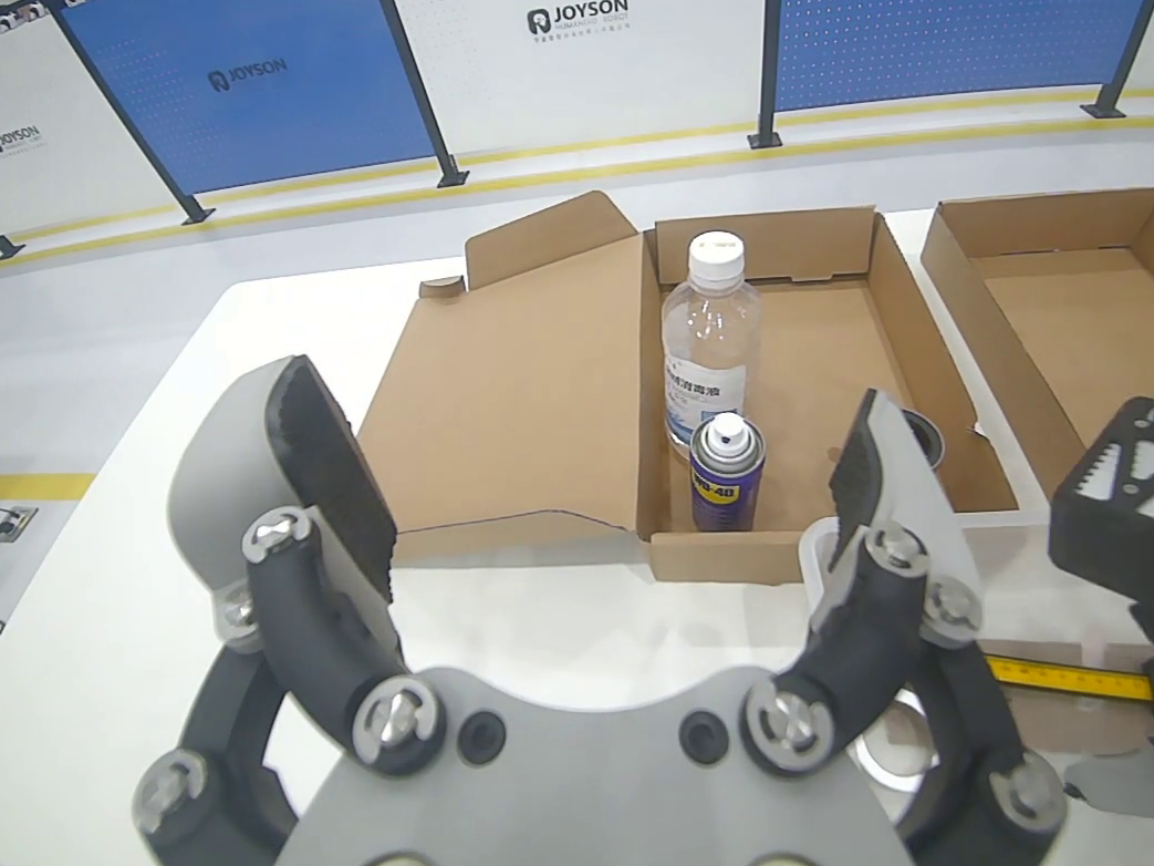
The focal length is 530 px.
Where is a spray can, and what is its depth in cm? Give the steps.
Pixel: (728, 447)
Endpoints: (690, 471), (761, 471)
Size in pixels = 761 - 690 = 71 px
Real size ~ 4.0 cm
Distance from the camera = focal length * real size / size in pixels = 530 * 4.0 / 71 = 29.9 cm
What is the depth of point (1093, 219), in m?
0.47
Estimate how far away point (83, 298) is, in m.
2.35
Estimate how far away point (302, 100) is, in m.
2.35
